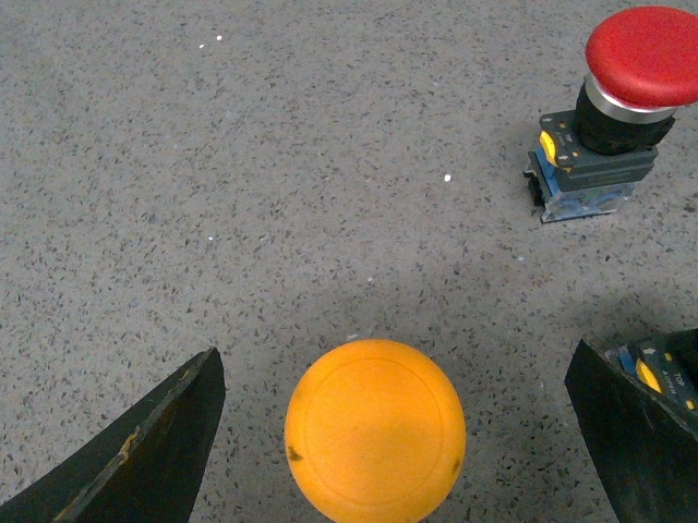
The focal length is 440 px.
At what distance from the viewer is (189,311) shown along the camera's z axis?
0.185m

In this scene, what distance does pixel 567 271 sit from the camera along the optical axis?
17.8 centimetres

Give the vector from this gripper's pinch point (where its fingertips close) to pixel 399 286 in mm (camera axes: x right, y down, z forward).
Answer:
(11, -11, 80)

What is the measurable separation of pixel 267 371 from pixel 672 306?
0.160 metres

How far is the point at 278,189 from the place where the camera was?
209 millimetres

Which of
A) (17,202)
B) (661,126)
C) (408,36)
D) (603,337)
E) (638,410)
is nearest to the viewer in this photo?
(638,410)

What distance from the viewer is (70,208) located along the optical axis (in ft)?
0.707

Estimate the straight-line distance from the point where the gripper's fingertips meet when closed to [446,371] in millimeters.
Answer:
72

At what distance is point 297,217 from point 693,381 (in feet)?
0.507

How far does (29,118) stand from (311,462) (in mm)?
268

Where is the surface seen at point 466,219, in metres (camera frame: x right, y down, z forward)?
(0.052, -0.021, 0.193)

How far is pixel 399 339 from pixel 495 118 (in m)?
0.124

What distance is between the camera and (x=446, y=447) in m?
0.086

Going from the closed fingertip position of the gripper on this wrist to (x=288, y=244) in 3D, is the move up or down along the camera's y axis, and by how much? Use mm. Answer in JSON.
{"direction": "up", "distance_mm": 29}

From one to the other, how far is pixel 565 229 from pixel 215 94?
7.61 inches

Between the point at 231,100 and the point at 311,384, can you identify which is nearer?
the point at 311,384

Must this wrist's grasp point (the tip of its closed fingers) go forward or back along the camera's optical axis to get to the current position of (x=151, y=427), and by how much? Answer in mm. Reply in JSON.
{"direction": "back", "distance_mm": 30}

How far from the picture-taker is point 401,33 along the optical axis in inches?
9.80

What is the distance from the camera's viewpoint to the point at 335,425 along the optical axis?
89mm

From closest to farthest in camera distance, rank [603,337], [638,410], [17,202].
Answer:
[638,410] → [603,337] → [17,202]

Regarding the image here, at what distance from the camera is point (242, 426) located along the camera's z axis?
0.535 feet

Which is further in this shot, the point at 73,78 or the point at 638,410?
the point at 73,78

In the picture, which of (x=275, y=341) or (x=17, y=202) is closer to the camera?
(x=275, y=341)

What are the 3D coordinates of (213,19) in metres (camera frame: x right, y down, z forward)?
(-0.085, -0.156, 0.271)

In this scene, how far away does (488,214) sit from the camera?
19.3cm

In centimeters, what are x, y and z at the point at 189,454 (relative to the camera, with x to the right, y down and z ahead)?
(-3.1, 3.6, 8.3)

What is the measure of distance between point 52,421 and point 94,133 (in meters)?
0.151
